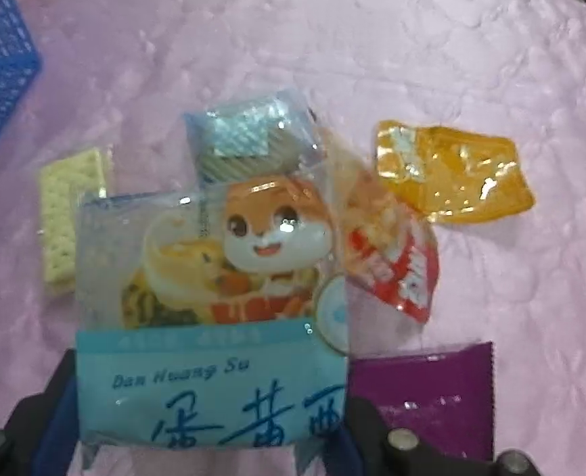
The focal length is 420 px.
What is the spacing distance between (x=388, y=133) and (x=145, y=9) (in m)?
0.24

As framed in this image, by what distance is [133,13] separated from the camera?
11.93 inches

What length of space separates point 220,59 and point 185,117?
0.07 metres

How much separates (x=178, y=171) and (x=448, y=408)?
0.18 meters

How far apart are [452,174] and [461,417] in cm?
12.2

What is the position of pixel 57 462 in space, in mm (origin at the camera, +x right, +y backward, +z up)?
(-47, -68, -49)

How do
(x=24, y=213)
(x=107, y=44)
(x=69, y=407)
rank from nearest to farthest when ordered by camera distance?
(x=69, y=407) → (x=24, y=213) → (x=107, y=44)

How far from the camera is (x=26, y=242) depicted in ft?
0.67

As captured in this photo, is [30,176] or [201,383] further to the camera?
[30,176]

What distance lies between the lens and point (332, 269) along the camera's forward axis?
0.10 m

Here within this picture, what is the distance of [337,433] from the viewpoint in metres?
0.09

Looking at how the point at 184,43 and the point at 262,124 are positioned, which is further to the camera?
the point at 184,43

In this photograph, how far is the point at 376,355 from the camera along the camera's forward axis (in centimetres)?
17.7

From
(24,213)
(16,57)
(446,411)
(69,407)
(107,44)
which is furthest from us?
(107,44)

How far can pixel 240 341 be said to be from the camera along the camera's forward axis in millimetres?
90

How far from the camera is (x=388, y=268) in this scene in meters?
0.17

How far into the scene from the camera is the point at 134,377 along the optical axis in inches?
3.45

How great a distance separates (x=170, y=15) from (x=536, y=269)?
31.8cm

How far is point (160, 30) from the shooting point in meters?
0.29

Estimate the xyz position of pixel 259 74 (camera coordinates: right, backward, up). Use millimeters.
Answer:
(-18, -257, 107)

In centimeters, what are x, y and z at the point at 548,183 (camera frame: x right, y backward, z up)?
(16.0, -21.9, 3.3)

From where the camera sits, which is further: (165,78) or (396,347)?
(165,78)

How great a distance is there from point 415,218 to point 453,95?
0.11 meters
